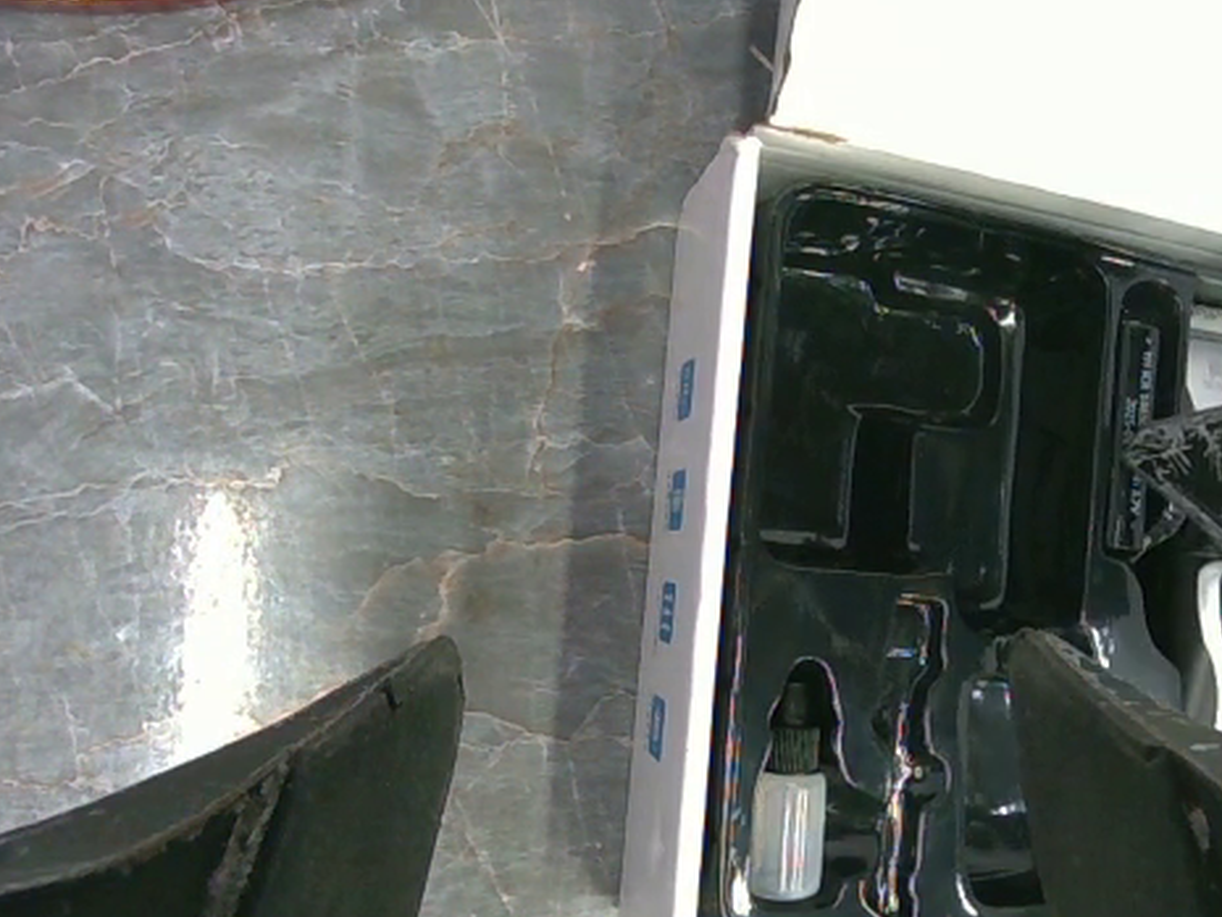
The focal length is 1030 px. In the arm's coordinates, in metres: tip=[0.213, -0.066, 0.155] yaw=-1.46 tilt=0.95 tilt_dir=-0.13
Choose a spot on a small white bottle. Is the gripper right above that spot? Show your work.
Small white bottle: at (789, 831)
Spot straight below the gripper: (570, 618)
Error right in the image ~ 0.047 m
Error up in the image ~ -0.051 m
Image right, in the arm's axes = (cos(yaw), sin(yaw)) = (cos(-1.46), sin(-1.46)) = (0.111, -0.994)
Image up, in the arm's axes = (-sin(yaw), cos(yaw)) = (0.994, 0.111)
Move = error right * image right + error up * image up = 0.047 * (0.111, -0.994) + (-0.051) * (0.994, 0.111) = (-0.045, -0.052) m
Target = tip + move = (0.213, -0.066) + (-0.045, -0.052) = (0.168, -0.118) m
Length of the move = sqrt((-0.045)**2 + (-0.052)**2) = 0.069 m
Lined up (within 0.02 m)? 0.069 >= 0.02, so no
